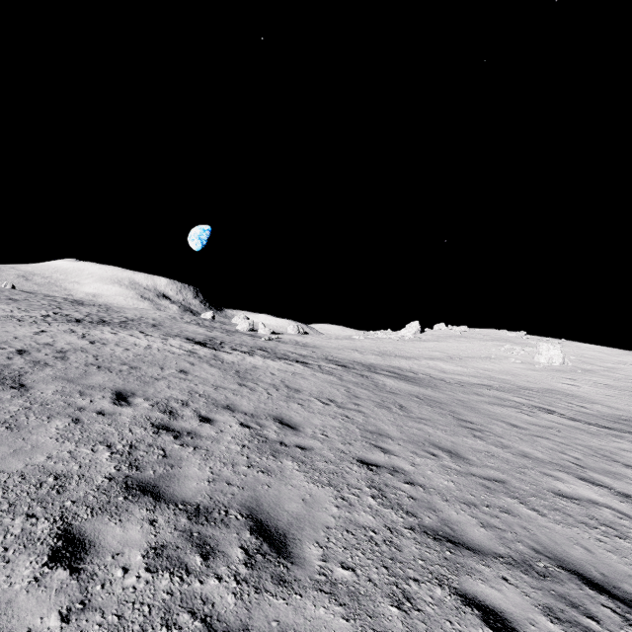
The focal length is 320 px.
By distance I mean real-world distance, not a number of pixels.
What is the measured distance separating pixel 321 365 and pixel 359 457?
1412cm

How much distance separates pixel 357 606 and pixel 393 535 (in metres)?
1.35

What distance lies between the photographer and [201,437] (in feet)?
20.0

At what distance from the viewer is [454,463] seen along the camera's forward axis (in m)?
7.19

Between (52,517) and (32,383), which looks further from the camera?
(32,383)

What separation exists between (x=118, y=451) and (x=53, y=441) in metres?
0.98

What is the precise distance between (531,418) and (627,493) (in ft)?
23.6

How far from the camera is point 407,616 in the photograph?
2.94 meters

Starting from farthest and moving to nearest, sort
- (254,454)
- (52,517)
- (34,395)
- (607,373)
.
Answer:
(607,373)
(34,395)
(254,454)
(52,517)

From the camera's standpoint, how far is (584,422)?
14.6 meters

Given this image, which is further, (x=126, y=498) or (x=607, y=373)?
(x=607, y=373)

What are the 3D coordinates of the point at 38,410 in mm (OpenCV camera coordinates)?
(-5213, 1768, 5926)

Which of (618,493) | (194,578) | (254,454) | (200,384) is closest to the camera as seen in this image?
(194,578)

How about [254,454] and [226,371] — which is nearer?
[254,454]

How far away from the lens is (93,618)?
239 centimetres

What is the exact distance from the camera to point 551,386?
25.3 m

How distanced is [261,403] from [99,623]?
6.93 metres

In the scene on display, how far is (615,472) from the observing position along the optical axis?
8.46 metres

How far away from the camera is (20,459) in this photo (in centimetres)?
425

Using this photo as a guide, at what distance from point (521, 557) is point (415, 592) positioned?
1968mm

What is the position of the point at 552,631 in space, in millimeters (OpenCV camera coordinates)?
(2307, 3077, 3082)

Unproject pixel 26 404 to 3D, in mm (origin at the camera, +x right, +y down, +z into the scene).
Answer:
(-5586, 1703, 6090)

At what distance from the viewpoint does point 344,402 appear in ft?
37.0
